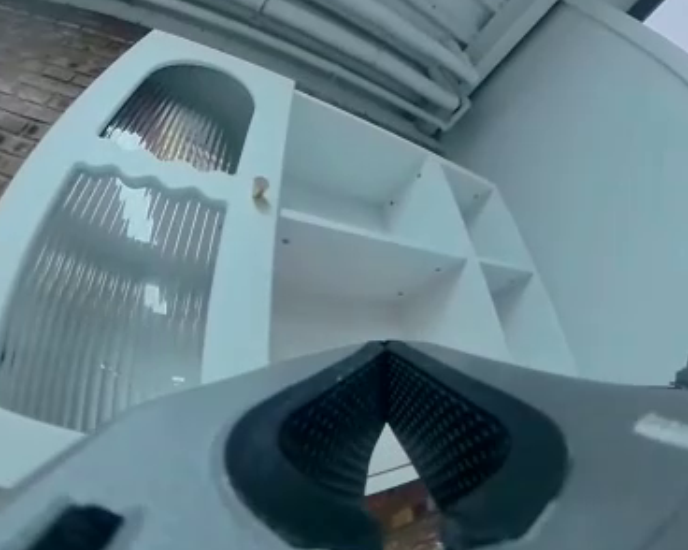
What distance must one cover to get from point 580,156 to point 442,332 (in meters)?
0.892

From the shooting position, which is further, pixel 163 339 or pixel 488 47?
pixel 488 47

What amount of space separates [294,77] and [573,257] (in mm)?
1349

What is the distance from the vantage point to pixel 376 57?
902mm

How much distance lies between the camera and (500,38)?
95.5 centimetres

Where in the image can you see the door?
(114, 277)

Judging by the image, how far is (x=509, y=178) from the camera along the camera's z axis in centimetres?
107.8

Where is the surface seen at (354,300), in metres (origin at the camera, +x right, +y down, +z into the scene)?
(0.024, 0.060, 0.670)

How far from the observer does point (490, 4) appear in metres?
0.918

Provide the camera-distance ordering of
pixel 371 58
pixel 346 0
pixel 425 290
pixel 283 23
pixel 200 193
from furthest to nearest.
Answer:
1. pixel 371 58
2. pixel 283 23
3. pixel 346 0
4. pixel 425 290
5. pixel 200 193

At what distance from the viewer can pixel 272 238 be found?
1.055ft

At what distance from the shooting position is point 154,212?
0.332 m

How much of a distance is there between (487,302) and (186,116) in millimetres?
599

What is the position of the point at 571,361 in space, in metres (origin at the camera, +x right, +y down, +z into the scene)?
(0.538, 0.241, 0.572)

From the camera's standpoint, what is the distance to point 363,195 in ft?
2.620

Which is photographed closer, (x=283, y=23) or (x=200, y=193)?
(x=200, y=193)

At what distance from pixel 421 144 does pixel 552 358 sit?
3.946ft

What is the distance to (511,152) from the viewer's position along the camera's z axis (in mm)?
1066
